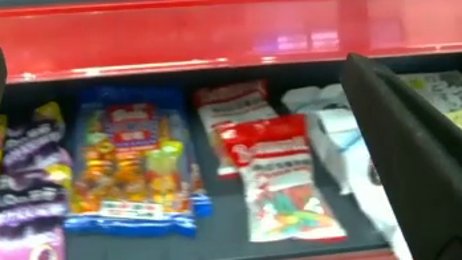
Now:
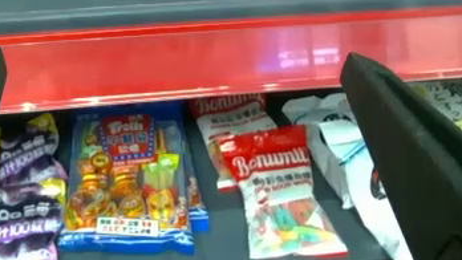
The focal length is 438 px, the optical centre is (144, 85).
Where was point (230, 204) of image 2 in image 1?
[231, 190]
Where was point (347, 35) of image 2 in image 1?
[346, 10]
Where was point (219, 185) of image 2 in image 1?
[221, 171]
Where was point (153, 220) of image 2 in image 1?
[156, 204]
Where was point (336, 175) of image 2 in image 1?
[335, 162]
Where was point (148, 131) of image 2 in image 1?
[151, 120]
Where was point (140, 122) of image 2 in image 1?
[143, 111]
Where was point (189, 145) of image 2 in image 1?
[191, 133]
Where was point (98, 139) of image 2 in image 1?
[103, 127]
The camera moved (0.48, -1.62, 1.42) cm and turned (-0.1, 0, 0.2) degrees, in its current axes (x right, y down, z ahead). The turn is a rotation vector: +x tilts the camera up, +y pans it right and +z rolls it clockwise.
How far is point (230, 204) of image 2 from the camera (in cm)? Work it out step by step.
In image 1: (231, 190)
Lens distortion: small
Corrected for the turn = (231, 190) rotated by (0.1, 0, -0.2) degrees = (231, 189)
Parallax in y = 189 - 204 = -15 px
Pixels from centre = 189 - 85 = 104 px
Depth = (focal length * move down - pixels from centre * move ahead) / parallax = (438 * (-1.62) - 104 * 1.42) / (-15) = (-709.56 - 147.68) / (-15) = -857.24 / (-15) = 57.1 cm
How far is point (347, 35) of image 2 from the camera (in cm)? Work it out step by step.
In image 1: (346, 10)
Lens distortion: small
Corrected for the turn = (346, 10) rotated by (0.1, 0, -0.2) degrees = (346, 9)
Parallax in y = 9 - 35 = -26 px
Pixels from centre = 9 - 85 = -76 px
Depth = (focal length * move down - pixels from centre * move ahead) / parallax = (438 * (-1.62) - (-76) * 1.42) / (-26) = (-709.56 - (-107.92)) / (-26) = -601.64 / (-26) = 23.1 cm
